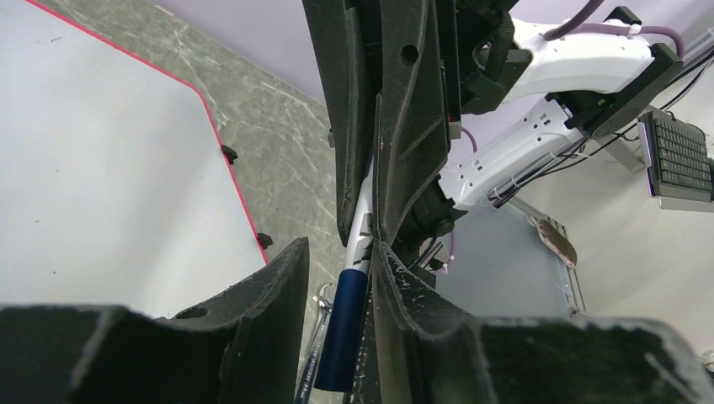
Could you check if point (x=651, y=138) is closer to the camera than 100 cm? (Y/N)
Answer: Y
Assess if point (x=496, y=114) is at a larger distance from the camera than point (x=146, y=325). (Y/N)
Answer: Y
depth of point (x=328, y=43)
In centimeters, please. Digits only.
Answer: 16.5
